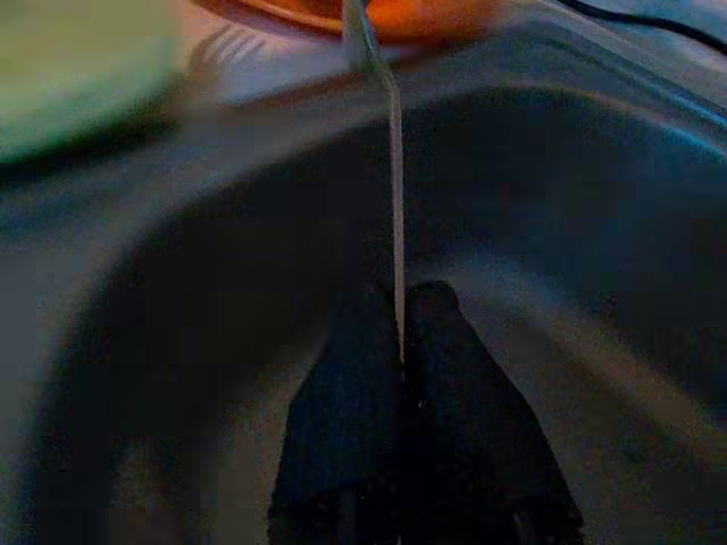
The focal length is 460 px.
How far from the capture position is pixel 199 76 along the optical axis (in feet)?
0.673

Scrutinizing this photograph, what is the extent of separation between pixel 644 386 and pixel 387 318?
1.107ft

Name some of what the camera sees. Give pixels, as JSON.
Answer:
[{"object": "thin metal fork", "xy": [394, 170]}]

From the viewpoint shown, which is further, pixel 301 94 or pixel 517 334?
pixel 517 334

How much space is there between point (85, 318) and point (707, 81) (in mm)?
387

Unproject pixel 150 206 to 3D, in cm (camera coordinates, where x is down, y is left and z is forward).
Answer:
(-2.0, 7.2, 15.2)

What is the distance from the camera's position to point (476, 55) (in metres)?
0.276

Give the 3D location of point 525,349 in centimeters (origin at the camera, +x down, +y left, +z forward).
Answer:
(6.4, -12.4, 34.7)

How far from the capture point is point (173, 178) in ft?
0.529

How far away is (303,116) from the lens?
7.98 inches

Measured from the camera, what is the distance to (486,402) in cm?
6.2

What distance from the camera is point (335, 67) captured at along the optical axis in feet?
0.762

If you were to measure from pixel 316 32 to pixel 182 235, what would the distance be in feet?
0.511

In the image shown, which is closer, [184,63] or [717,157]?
[184,63]

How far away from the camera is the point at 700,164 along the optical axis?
0.263m

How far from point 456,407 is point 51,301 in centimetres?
11.5

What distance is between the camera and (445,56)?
0.876 feet

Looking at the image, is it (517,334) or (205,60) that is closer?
(205,60)
